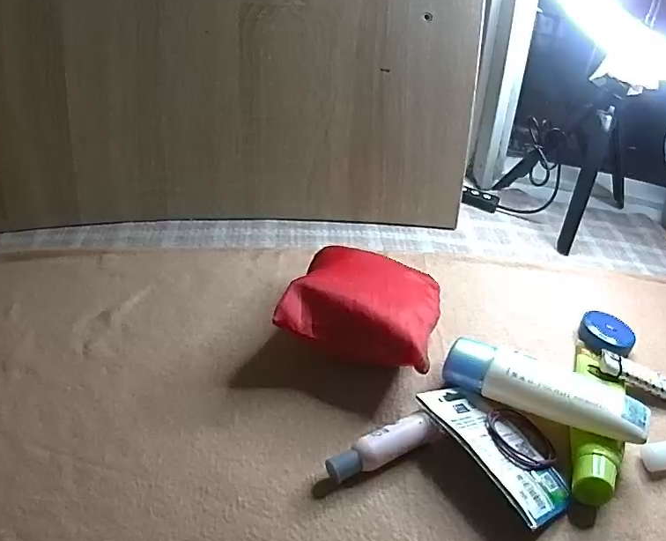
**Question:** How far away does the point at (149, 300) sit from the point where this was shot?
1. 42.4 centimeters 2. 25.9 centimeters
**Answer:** 1

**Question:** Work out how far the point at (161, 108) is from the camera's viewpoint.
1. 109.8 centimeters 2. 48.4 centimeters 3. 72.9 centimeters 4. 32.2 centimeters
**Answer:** 2

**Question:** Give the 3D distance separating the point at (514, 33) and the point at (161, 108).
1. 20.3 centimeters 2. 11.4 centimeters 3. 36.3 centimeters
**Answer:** 3

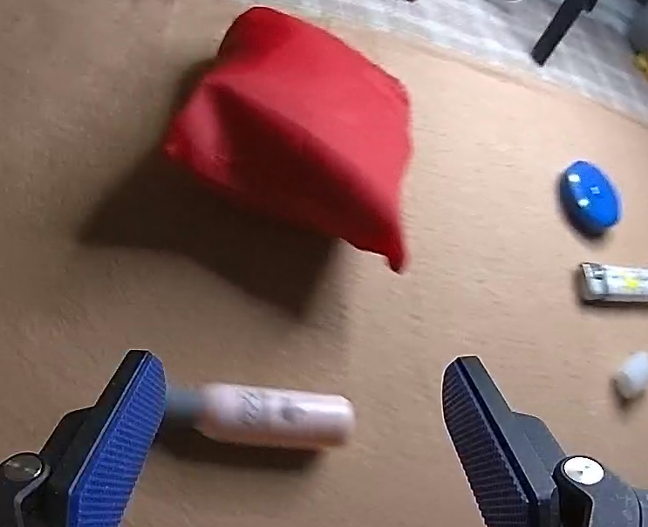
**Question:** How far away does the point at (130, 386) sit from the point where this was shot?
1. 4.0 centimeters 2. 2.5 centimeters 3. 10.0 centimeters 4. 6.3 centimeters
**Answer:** 3

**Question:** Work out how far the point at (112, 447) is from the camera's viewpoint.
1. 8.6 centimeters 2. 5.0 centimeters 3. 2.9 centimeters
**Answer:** 1

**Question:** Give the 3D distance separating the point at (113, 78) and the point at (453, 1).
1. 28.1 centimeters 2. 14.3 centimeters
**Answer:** 1

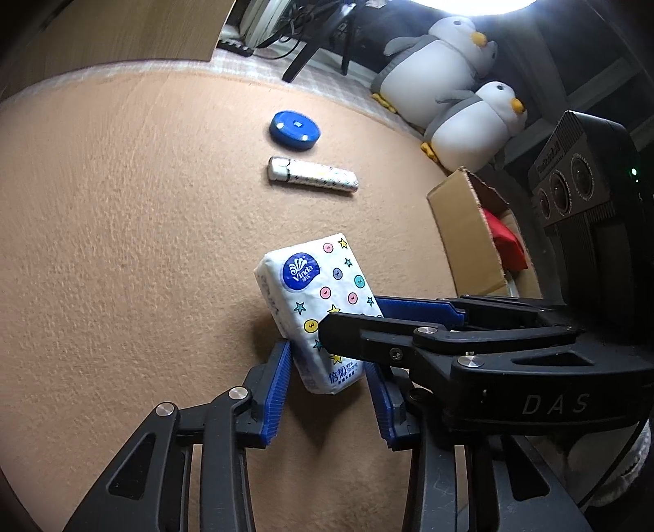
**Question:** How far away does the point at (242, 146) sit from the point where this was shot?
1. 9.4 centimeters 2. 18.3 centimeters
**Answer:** 2

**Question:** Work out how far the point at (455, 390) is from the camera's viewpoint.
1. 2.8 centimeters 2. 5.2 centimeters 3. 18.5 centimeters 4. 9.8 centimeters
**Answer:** 2

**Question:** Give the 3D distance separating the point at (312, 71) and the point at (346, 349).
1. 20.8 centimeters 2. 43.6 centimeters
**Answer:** 2

